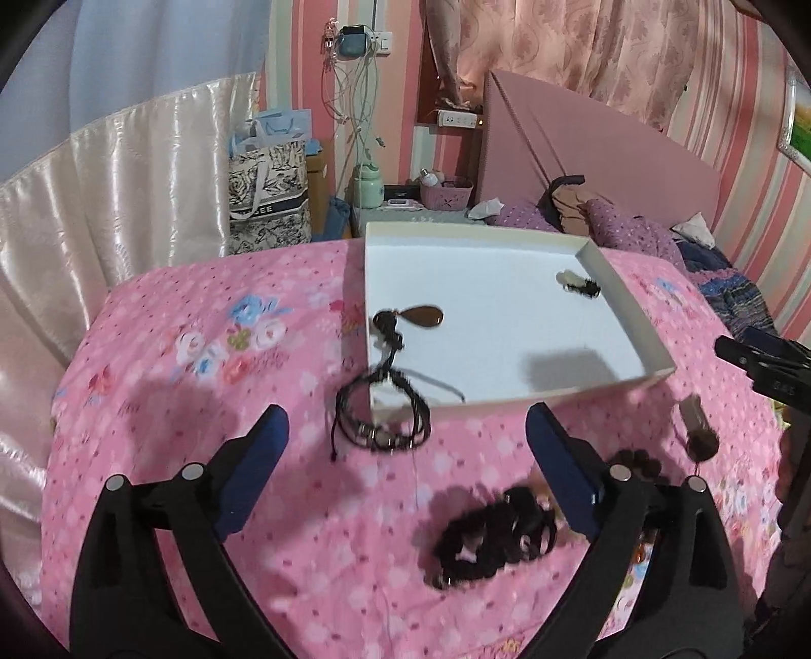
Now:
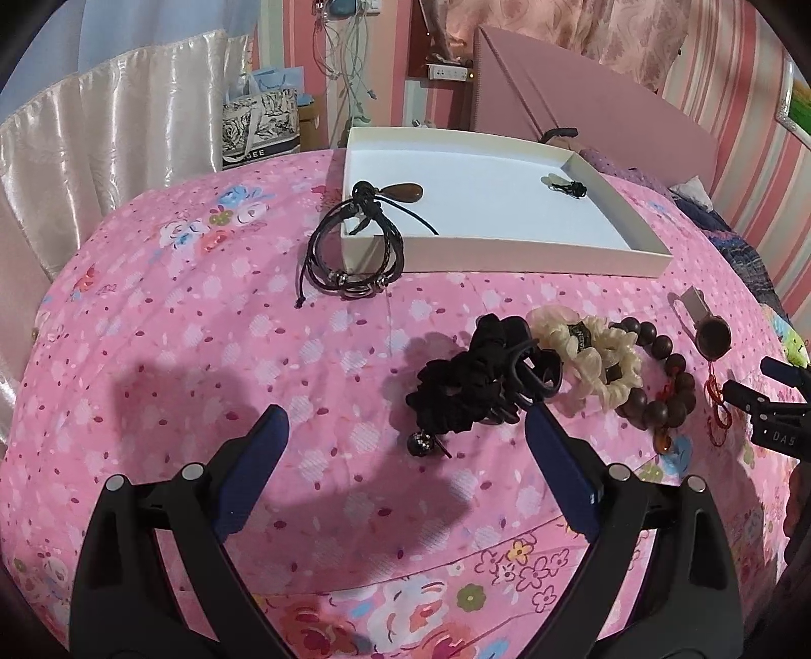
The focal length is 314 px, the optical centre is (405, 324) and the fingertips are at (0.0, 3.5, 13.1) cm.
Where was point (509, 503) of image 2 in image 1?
[506, 614]
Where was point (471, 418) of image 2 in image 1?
[482, 573]
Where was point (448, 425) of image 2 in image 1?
[464, 575]
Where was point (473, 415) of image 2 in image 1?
[485, 572]
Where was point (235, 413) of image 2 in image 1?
[289, 561]
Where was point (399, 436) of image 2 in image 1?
[425, 575]
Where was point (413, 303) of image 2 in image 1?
[436, 456]
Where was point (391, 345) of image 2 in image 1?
[417, 499]
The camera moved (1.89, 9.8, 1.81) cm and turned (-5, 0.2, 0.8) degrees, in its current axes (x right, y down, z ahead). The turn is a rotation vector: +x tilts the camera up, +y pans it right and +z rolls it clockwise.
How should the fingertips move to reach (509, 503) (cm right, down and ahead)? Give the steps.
Match in image 1: (506, 614)
Lens distortion: too large to triangulate
Depth by eye ≈ 14.0 cm
Right of the camera ≈ 5.5 cm
Down from the camera ≈ 9.5 cm
Offset = (right, down, depth) - fingertips = (5.5, 9.5, 14.0) - (0.0, 3.5, 13.1) = (5.5, 6.0, 0.9) cm
Would closing now pinch that exact spot? no
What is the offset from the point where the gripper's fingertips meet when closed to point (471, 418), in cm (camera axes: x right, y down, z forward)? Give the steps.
Match in image 1: (482, 573)
Lens distortion: too large to triangulate
Depth by eye ≈ 14.1 cm
Right of the camera ≈ 3.1 cm
Down from the camera ≈ 4.4 cm
Offset = (right, down, depth) - fingertips = (3.1, 4.4, 14.1) - (0.0, 3.5, 13.1) = (3.1, 0.9, 1.0) cm
Would closing now pinch that exact spot? maybe
